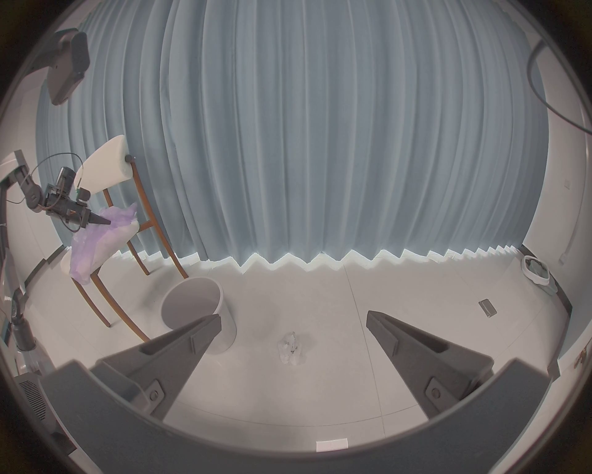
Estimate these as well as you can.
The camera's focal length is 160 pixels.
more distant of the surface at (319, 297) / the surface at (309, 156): The surface at (319, 297)
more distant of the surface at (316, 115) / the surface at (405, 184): The surface at (405, 184)
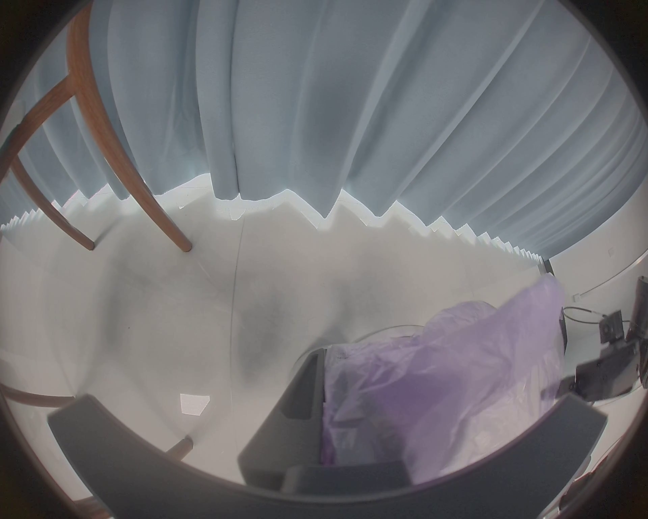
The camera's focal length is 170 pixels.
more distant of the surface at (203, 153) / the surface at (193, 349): The surface at (203, 153)
